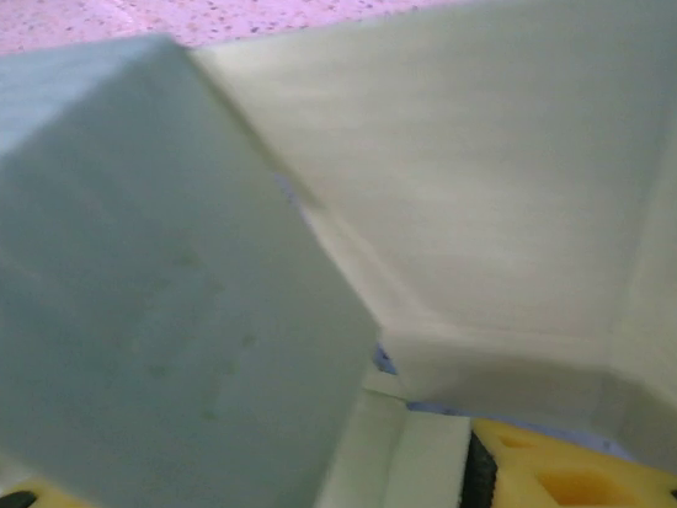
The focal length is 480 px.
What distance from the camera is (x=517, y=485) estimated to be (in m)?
0.063

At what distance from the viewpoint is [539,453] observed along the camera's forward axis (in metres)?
0.072

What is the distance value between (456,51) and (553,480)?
62 millimetres

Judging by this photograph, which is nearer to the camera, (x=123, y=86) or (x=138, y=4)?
(x=123, y=86)

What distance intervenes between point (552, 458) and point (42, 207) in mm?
73

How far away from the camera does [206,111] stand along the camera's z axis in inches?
1.87

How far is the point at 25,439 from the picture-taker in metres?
0.033

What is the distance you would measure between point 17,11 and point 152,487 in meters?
0.354

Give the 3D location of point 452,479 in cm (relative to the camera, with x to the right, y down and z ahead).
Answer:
(1.8, 3.6, 7.6)

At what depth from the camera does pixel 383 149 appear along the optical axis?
0.050m

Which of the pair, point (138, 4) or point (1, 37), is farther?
point (1, 37)

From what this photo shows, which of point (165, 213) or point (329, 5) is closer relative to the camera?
point (165, 213)

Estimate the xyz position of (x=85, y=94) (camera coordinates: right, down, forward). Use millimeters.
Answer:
(-20, -13, 39)

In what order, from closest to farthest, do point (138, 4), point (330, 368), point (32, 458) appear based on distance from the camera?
point (32, 458)
point (330, 368)
point (138, 4)

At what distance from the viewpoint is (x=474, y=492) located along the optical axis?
7.5 cm

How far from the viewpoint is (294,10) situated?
7.94 inches

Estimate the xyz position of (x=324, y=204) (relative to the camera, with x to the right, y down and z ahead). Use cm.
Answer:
(-0.2, -0.6, 6.1)

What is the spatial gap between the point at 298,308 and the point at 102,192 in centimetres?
2.5

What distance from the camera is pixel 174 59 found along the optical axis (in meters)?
0.045

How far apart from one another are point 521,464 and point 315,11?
0.185 m

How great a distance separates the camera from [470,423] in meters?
0.083

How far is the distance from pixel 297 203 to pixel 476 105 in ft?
0.085

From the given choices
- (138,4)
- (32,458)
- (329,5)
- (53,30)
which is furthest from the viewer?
(53,30)
